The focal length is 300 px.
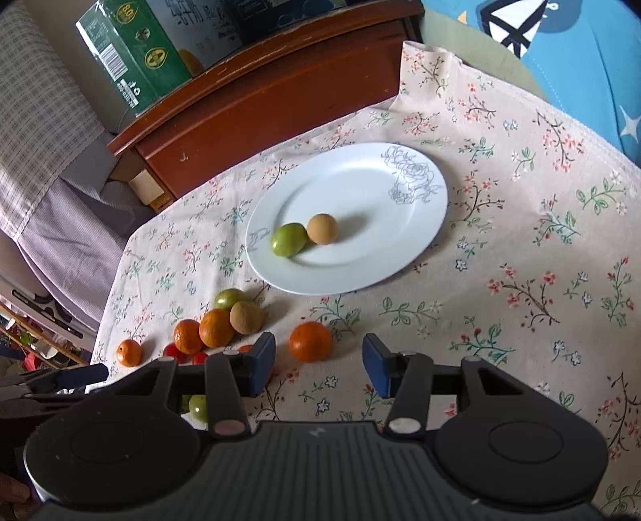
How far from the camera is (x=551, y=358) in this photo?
0.141 meters

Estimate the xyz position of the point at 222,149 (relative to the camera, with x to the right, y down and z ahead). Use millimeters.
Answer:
(-142, -182, 411)

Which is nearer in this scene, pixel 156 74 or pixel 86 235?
pixel 156 74

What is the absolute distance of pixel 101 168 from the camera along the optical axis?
526 mm

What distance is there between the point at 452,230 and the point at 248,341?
197 mm

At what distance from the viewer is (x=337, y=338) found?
219 millimetres

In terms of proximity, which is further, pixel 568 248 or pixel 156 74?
pixel 156 74

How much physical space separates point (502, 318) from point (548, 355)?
0.044m

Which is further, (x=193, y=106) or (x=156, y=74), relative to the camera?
(x=193, y=106)

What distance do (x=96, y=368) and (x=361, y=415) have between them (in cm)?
25.4

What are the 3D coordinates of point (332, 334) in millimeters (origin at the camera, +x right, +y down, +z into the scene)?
(12, 49, 222)

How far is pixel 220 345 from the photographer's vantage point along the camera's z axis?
24.4cm

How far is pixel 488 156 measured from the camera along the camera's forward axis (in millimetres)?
260

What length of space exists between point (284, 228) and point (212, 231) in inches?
5.96

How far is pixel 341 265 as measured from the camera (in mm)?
249

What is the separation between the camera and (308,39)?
290 millimetres

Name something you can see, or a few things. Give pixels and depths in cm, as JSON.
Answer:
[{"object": "plate", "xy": [425, 225], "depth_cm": 23.4}]

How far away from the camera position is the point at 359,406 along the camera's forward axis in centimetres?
18.0
